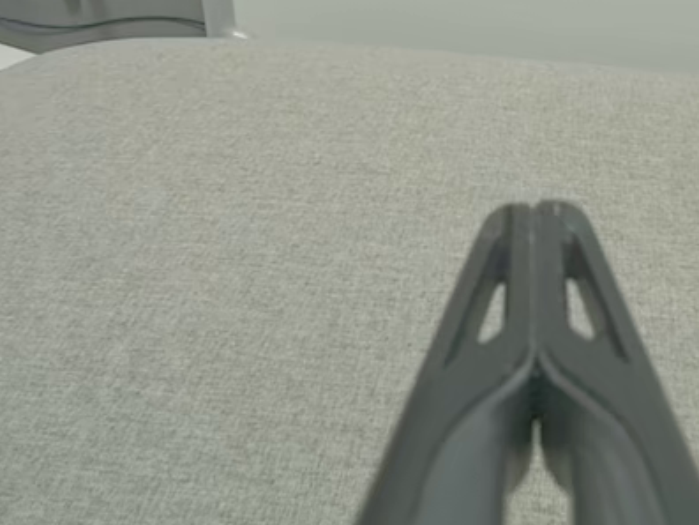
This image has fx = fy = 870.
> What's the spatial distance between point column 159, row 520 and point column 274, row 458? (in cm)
3.4 cm
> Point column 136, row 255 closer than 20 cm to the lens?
no
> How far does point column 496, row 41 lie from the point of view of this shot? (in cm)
72.4 cm
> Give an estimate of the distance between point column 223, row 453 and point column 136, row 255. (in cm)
10.5 cm
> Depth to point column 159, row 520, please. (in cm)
25.5 cm
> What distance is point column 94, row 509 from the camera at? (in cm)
25.9 cm
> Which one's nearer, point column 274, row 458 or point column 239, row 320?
point column 274, row 458
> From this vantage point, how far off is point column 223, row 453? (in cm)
26.9 cm
